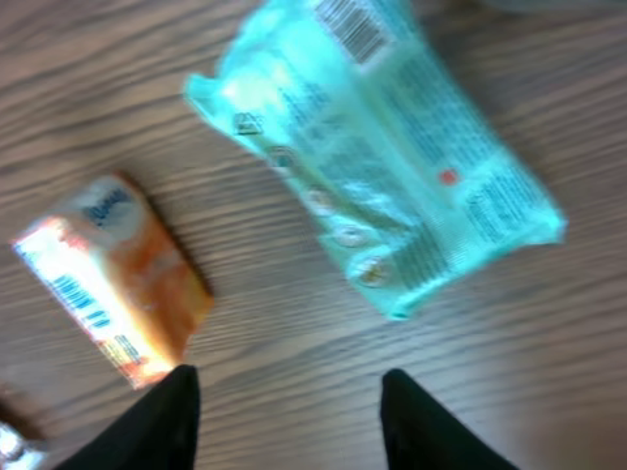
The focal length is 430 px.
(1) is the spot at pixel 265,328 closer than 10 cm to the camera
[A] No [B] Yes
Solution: [A] No
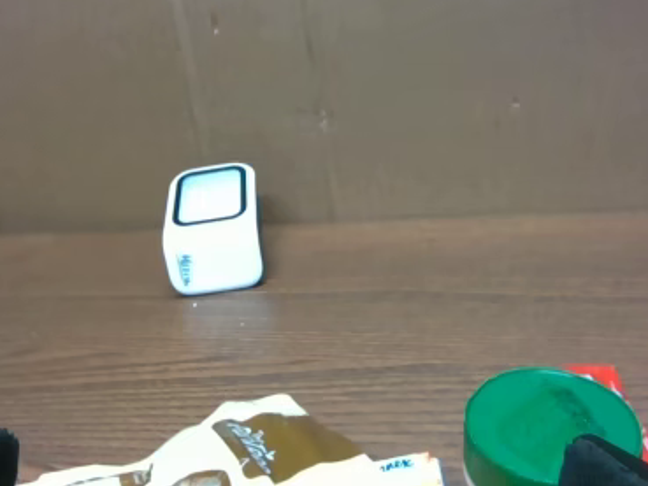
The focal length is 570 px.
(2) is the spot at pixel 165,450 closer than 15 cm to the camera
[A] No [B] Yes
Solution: [A] No
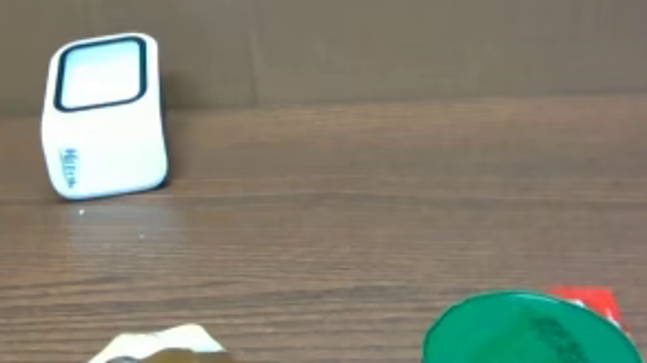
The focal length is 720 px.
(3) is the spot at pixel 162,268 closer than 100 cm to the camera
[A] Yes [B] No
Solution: [A] Yes
